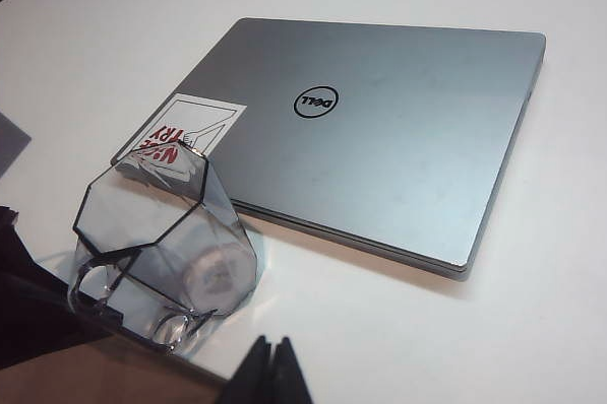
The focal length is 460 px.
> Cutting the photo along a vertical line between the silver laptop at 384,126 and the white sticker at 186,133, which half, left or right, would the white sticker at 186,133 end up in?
left
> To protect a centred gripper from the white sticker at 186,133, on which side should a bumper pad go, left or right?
left
